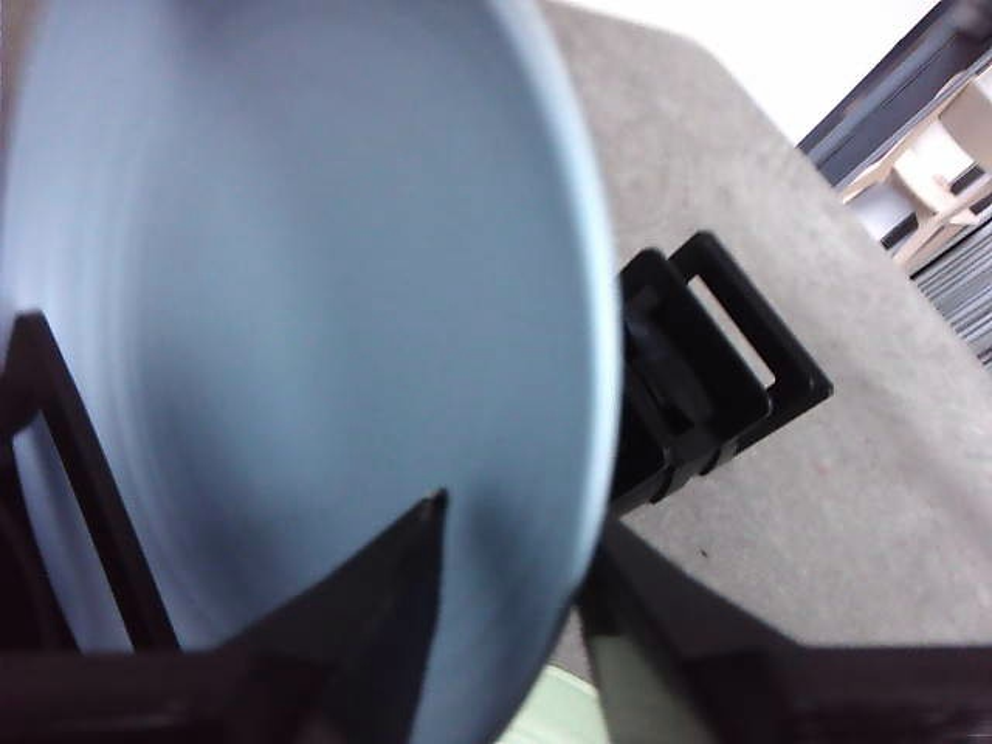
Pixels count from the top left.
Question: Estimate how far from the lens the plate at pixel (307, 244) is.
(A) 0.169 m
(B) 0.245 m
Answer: A

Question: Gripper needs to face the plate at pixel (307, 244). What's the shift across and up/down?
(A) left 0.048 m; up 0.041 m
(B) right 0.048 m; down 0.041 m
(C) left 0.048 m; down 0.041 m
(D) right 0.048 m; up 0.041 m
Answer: A

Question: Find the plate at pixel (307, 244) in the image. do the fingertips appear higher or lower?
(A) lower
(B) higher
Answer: A

